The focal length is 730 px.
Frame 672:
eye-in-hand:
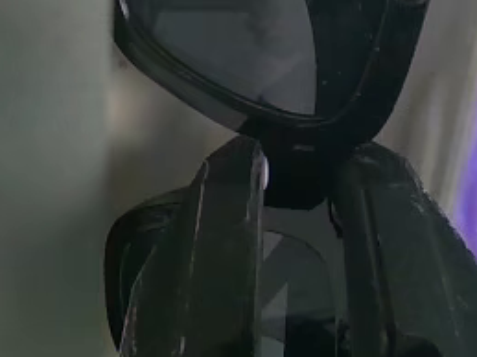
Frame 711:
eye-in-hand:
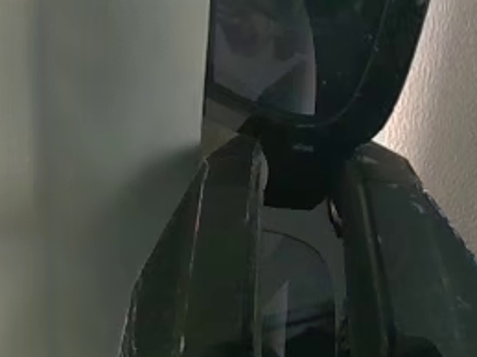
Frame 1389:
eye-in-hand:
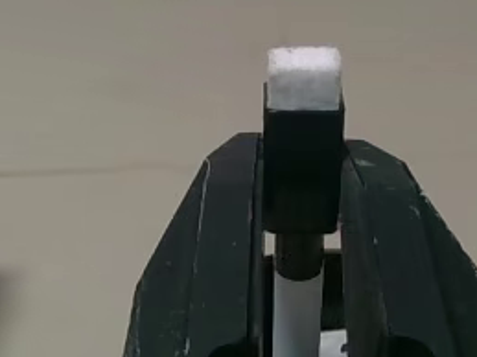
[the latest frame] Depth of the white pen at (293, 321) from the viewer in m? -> ~0.137 metres
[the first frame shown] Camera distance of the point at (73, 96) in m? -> ~0.122 metres
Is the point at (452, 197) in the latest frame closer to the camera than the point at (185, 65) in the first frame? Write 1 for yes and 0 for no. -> 0
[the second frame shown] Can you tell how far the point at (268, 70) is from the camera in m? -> ~0.119 metres
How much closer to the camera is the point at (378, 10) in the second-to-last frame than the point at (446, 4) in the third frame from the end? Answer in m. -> 0.024 metres
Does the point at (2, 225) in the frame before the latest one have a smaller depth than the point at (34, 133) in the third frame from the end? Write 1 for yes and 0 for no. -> 0
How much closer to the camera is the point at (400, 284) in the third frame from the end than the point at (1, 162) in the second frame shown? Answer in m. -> 0.051 metres
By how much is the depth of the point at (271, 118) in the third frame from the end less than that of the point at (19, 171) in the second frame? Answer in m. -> 0.020 metres
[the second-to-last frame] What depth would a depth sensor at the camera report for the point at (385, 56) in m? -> ~0.113 metres
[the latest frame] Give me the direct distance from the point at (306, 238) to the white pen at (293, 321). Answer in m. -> ~0.019 metres
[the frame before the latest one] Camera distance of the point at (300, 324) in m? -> ~0.136 metres
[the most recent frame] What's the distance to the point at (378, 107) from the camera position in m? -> ~0.546 metres
